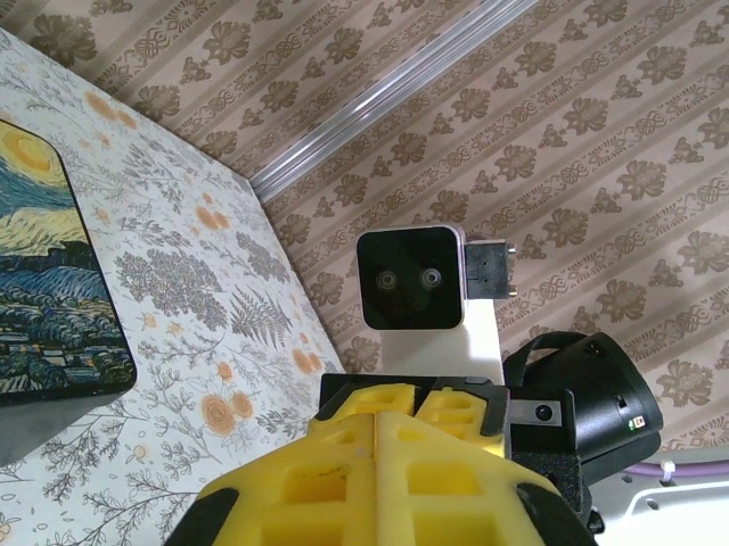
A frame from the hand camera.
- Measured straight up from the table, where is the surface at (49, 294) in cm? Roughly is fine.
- 9 cm
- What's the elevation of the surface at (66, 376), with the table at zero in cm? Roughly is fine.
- 9 cm
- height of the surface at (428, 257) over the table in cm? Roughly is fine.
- 25 cm
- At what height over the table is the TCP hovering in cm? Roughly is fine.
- 23 cm
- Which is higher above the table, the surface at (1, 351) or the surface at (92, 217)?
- the surface at (1, 351)
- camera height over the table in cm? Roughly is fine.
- 26 cm
